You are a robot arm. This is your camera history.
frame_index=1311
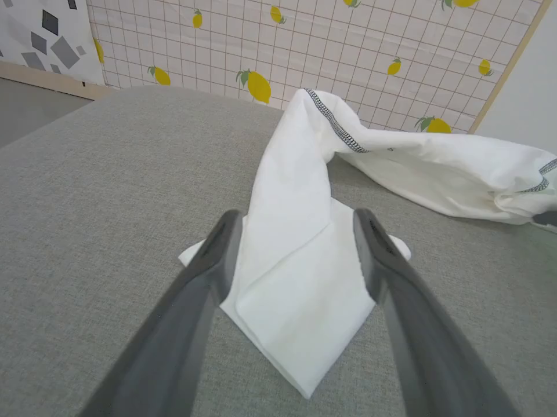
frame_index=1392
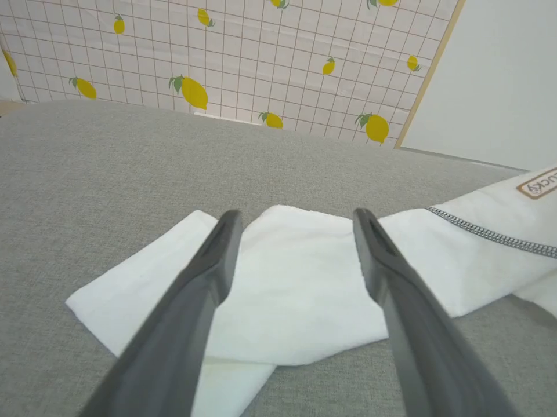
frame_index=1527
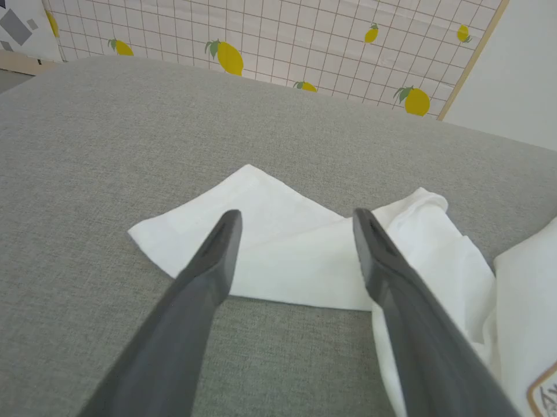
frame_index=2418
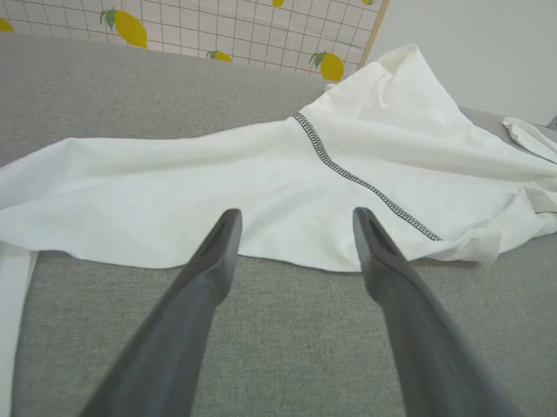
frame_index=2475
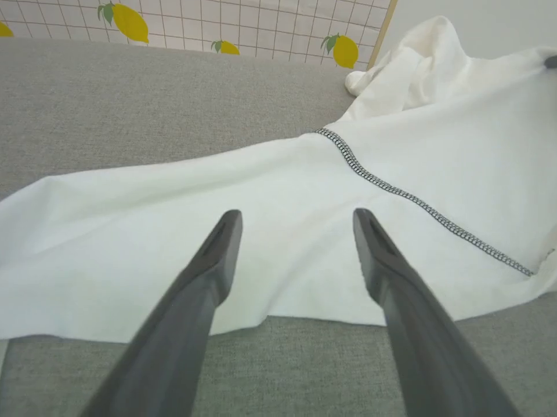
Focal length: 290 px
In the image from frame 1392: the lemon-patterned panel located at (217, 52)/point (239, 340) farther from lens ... The lemon-patterned panel located at (217, 52).
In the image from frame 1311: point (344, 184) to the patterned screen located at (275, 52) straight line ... 698 mm.
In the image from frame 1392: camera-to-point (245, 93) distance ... 873 mm.
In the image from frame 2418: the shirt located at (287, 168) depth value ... 250 mm.
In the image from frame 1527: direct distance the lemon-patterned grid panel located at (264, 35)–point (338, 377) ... 875 mm.
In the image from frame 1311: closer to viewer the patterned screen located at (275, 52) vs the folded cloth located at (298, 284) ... The folded cloth.
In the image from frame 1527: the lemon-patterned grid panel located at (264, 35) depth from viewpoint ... 794 mm.
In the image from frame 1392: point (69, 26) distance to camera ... 777 mm.
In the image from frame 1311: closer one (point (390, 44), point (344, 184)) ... Point (344, 184).
